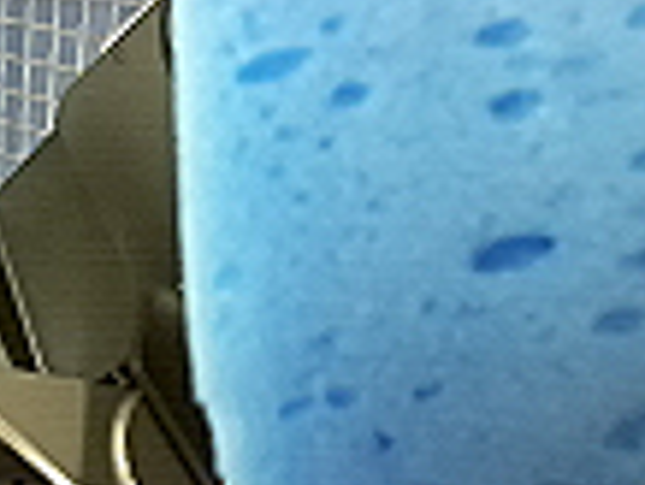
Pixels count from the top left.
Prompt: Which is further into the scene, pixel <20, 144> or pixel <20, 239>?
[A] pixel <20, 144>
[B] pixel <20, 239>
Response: [A] pixel <20, 144>

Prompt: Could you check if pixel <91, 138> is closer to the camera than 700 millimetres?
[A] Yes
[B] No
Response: [A] Yes

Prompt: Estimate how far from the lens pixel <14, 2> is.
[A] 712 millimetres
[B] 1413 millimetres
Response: [A] 712 millimetres

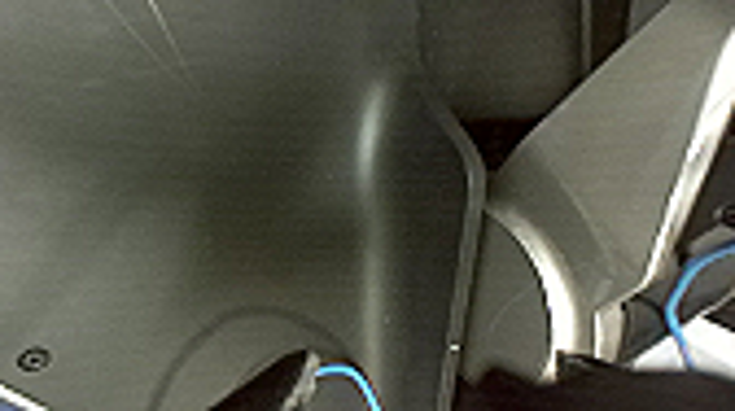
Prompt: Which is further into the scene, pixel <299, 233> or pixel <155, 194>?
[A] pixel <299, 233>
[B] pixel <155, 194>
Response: [A] pixel <299, 233>

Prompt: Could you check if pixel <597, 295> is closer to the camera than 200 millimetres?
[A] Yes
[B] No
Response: [A] Yes

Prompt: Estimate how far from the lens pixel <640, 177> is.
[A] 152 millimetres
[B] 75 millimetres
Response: [A] 152 millimetres

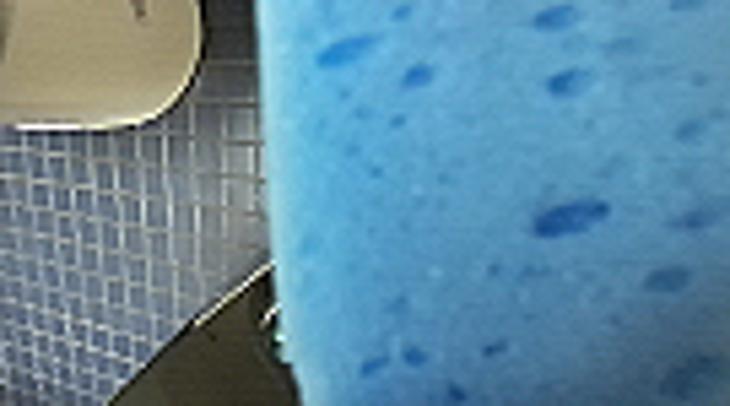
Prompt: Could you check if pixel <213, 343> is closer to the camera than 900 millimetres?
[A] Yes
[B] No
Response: [A] Yes

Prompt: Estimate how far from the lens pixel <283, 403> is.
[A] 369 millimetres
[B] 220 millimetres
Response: [A] 369 millimetres

